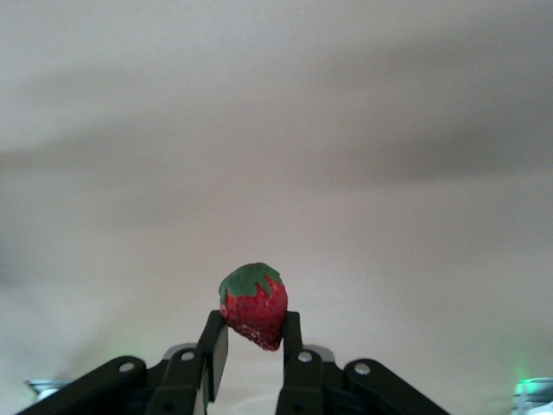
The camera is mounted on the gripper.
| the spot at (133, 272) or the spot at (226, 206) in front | spot at (226, 206) |
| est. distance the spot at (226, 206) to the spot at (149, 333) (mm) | 330 |
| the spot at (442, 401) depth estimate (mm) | 599 |
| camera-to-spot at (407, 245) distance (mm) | 436 |
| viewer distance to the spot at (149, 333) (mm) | 606 |
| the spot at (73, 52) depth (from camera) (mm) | 361 |
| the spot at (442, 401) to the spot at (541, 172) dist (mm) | 454 |
